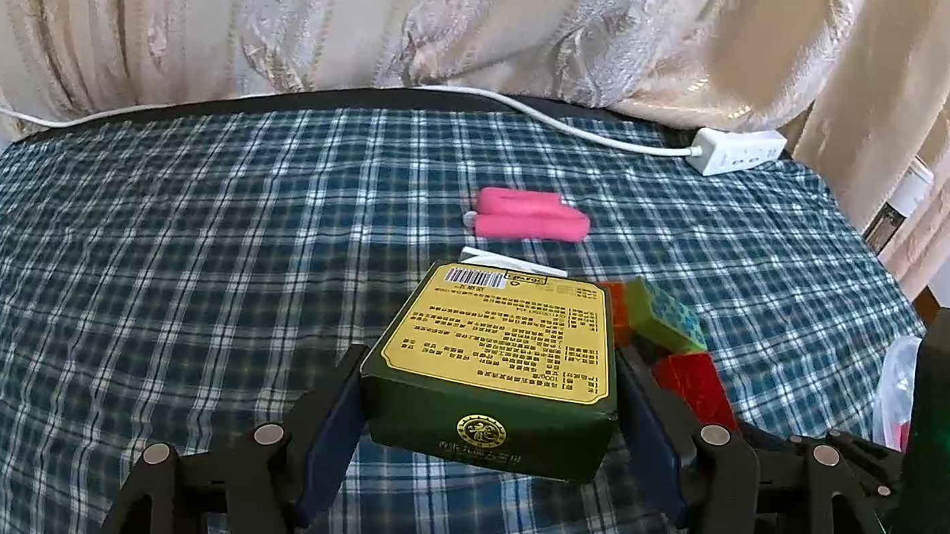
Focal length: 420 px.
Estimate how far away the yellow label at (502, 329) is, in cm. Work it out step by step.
Real size ≈ 5.7 cm
Edge pixels: (405, 314), (608, 347)
Size in pixels = √((608 − 405)² + (347 − 314)²) = 206 px
Distance = focal length × real size / size in pixels = 420 × 5.7 / 206 = 11.6 cm
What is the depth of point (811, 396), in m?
0.211
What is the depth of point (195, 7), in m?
0.282
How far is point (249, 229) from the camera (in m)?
0.249
